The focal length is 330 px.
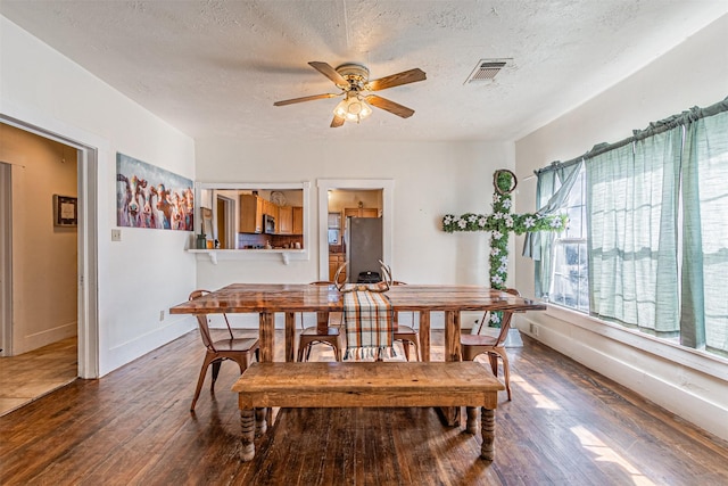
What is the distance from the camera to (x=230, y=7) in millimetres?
1932

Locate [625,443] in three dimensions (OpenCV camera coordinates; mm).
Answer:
(1532, 1175, 1931)

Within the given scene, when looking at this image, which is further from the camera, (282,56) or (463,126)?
(463,126)

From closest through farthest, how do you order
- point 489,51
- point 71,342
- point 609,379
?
point 489,51 → point 609,379 → point 71,342

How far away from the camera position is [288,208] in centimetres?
702

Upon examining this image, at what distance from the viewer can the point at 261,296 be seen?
7.54 ft

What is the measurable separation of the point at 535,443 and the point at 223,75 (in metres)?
3.44

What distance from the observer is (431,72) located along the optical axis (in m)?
2.66

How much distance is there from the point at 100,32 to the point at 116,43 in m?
0.12

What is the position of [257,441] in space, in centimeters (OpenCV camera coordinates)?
(-63, 117, 195)

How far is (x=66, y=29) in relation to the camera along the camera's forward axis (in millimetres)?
2145

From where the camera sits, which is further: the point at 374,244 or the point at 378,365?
the point at 374,244

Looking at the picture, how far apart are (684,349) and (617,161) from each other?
4.95ft

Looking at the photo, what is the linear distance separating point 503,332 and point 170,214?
12.3 ft

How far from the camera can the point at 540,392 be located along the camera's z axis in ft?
8.54

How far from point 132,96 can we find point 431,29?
2.82 metres

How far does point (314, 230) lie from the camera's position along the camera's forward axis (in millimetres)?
4520

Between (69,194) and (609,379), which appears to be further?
(69,194)

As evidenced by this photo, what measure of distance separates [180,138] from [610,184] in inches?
185

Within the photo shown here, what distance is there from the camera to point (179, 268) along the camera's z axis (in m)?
4.11

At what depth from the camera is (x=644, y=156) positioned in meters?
2.50

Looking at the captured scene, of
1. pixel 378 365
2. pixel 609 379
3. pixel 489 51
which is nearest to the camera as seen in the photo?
pixel 378 365

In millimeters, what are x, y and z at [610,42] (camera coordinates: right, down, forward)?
(1699, -1381, 2270)
